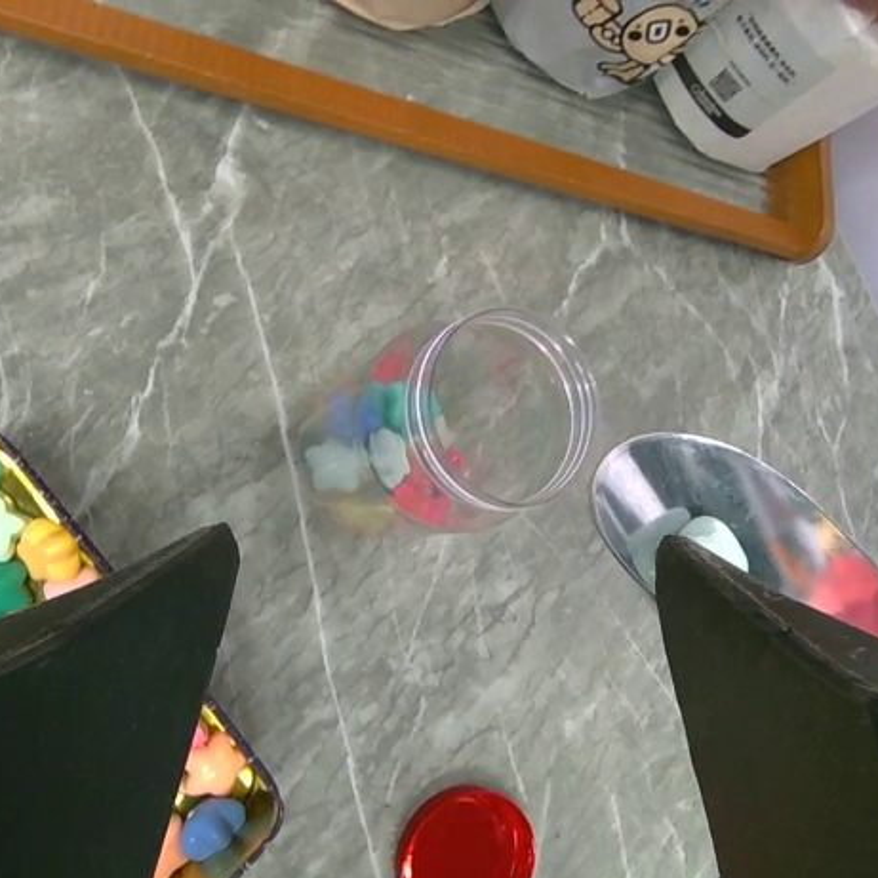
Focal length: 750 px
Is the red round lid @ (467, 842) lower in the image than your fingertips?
Yes.

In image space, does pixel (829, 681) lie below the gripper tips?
Yes.

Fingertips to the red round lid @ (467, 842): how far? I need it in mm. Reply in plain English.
The gap between the jaw tips and the red round lid @ (467, 842) is about 239 millimetres.

